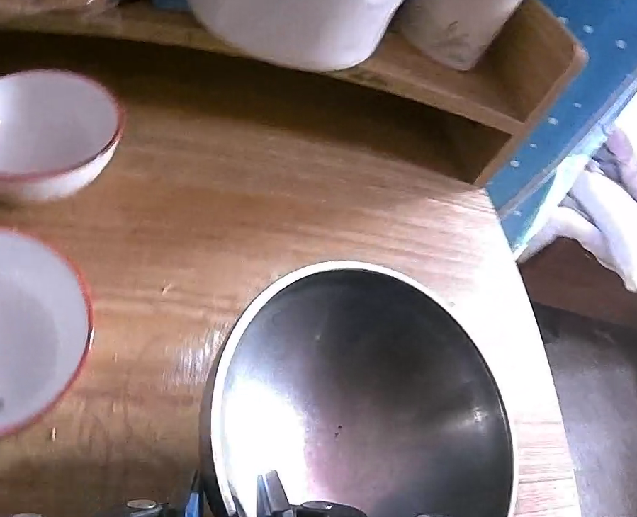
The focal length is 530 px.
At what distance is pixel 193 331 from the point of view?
0.766 ft

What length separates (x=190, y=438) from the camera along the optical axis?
8.00 inches

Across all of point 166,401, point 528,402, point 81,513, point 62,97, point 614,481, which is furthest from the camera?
point 614,481

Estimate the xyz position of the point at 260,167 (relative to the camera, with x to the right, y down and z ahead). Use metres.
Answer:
(-0.034, -0.055, 0.317)

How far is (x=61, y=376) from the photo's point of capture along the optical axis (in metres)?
0.168

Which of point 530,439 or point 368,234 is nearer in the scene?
point 530,439

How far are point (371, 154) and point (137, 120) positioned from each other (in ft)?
0.522

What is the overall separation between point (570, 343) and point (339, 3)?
5.086ft

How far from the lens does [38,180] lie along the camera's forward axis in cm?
20.8

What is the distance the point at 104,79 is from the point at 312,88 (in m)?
0.154

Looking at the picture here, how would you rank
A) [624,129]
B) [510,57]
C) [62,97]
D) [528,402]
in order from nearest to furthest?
1. [62,97]
2. [528,402]
3. [510,57]
4. [624,129]

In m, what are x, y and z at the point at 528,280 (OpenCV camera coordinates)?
(0.510, 0.036, 1.211)

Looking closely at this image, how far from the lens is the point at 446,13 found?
1.047 ft

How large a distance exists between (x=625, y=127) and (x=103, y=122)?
4.080 ft

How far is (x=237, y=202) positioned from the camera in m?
0.292

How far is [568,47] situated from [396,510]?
0.306m

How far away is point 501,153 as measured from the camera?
1.222 feet

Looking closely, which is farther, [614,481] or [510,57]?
[614,481]

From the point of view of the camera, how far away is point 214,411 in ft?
0.441

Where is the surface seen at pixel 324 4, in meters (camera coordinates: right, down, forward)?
(0.007, -0.123, 0.234)

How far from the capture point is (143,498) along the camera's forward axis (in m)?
0.181

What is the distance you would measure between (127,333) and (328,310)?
96 mm

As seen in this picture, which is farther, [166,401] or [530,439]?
[530,439]
